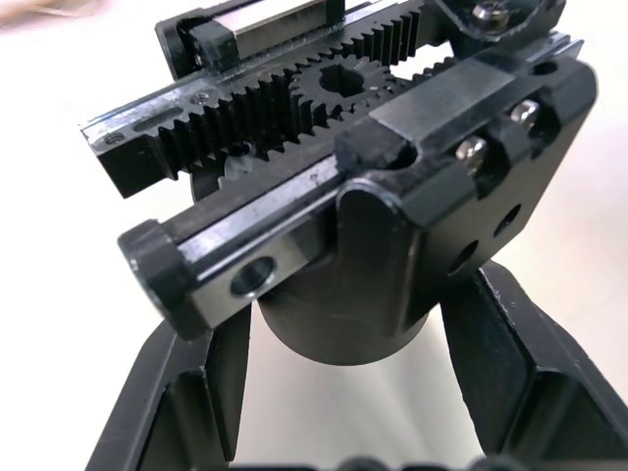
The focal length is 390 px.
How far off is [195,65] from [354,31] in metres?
0.030

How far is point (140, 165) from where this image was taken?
63 mm

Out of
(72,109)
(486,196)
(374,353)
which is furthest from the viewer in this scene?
(72,109)

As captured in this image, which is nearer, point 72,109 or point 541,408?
point 541,408

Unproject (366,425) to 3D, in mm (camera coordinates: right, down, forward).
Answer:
(14, 52, 104)

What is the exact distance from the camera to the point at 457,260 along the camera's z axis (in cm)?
6.1

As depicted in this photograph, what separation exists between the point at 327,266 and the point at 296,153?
0.018 m

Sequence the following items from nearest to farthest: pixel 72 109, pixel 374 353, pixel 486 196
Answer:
pixel 486 196, pixel 374 353, pixel 72 109

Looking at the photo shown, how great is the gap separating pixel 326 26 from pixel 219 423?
0.075 m

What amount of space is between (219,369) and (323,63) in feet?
0.187

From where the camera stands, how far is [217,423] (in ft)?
0.219

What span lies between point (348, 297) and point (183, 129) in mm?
38

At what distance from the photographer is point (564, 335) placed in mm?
62

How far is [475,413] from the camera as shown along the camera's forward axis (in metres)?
0.072

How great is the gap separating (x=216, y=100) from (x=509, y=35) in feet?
0.162

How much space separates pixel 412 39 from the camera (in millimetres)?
78

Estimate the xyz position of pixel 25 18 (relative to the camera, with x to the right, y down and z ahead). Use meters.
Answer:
(-0.212, -0.158, 0.283)

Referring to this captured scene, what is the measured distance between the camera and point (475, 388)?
72 millimetres

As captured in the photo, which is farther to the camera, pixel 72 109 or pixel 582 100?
pixel 72 109

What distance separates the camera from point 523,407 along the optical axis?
0.198 feet

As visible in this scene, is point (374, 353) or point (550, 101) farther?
point (374, 353)

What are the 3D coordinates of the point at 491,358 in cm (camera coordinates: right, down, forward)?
(3.1, 2.2, 6.6)

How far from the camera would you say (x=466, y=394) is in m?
0.075
